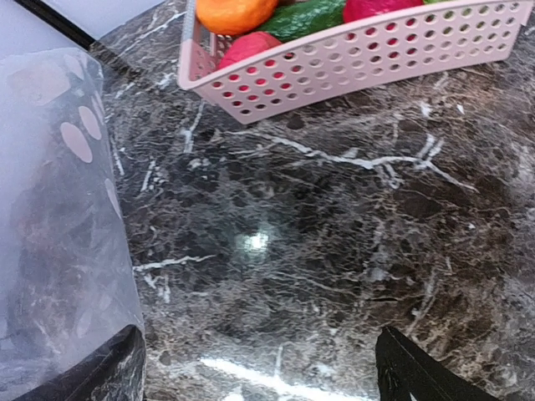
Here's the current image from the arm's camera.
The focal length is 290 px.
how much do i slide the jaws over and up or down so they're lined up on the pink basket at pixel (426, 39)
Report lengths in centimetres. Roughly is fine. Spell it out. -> Twelve centimetres to the right / twelve centimetres up.
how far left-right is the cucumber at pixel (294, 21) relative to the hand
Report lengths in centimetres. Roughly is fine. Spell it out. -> Three centimetres to the right.
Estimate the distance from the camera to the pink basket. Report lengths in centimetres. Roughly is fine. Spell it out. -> Sixteen centimetres.
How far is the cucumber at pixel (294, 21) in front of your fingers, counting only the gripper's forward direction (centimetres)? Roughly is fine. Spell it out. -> Twenty-one centimetres.
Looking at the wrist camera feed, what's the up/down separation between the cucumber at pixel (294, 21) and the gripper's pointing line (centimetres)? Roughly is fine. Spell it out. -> Fourteen centimetres up.
